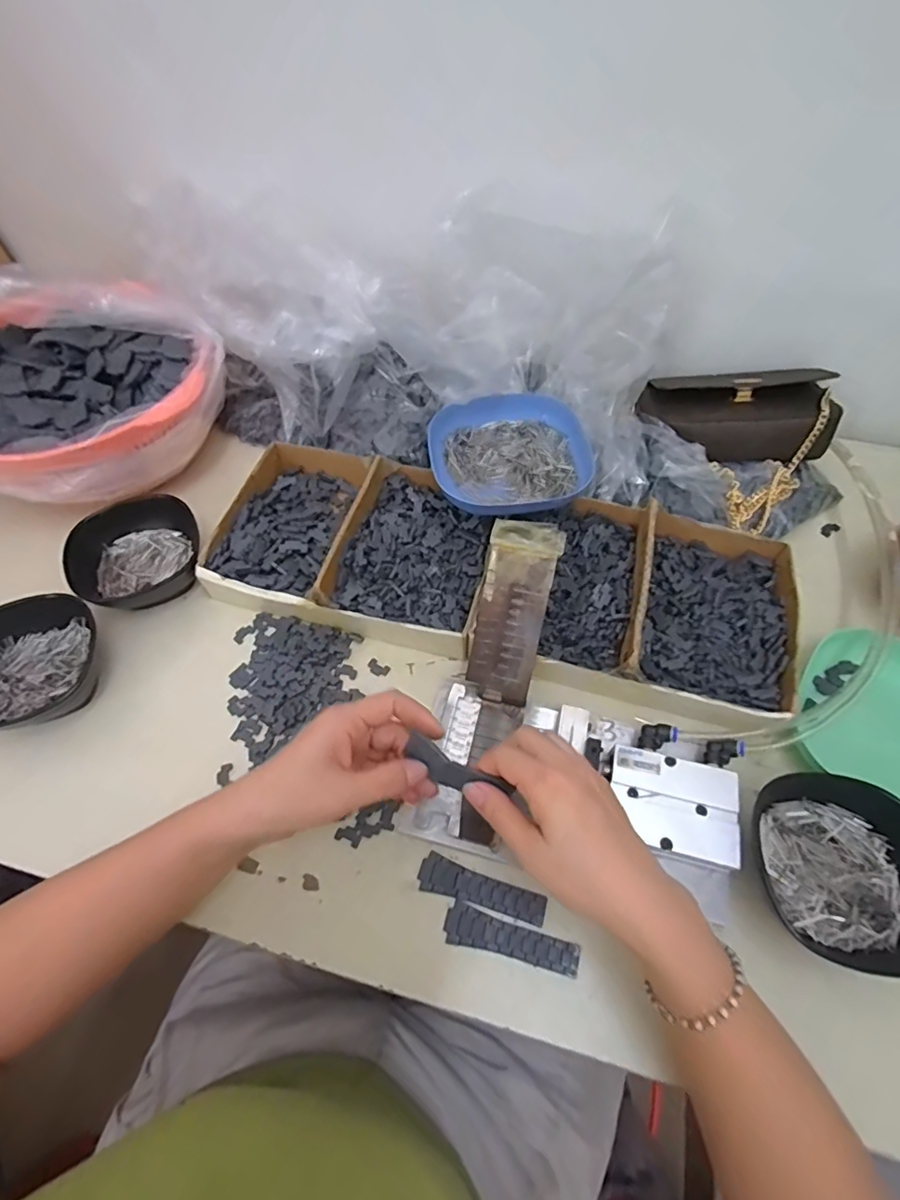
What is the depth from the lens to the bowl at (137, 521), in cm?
48.6
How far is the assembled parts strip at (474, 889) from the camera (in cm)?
36.3
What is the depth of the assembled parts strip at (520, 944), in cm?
34.8
